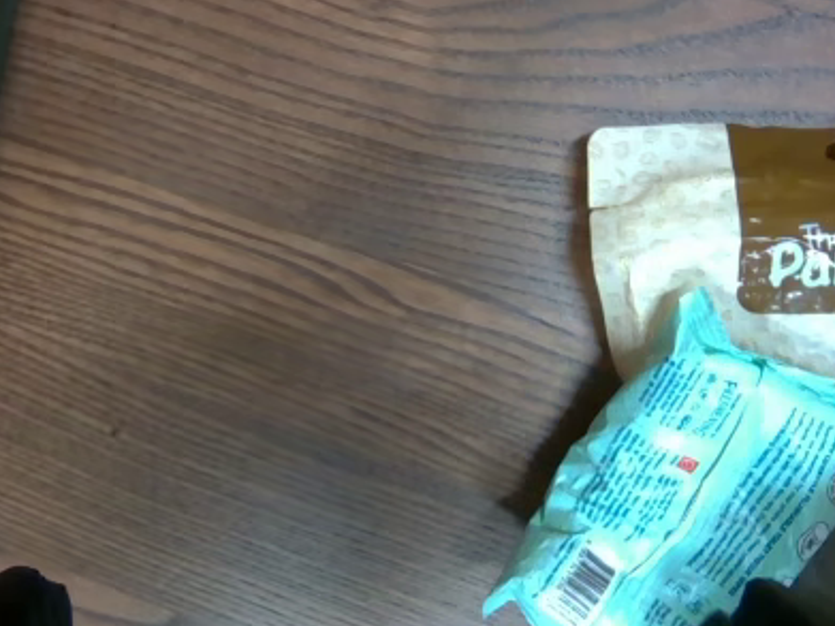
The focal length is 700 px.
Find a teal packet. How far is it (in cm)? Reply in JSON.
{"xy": [722, 458], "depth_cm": 20.7}
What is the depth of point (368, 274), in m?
0.257
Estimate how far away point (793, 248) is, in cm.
20.6
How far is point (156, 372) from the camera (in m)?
0.272
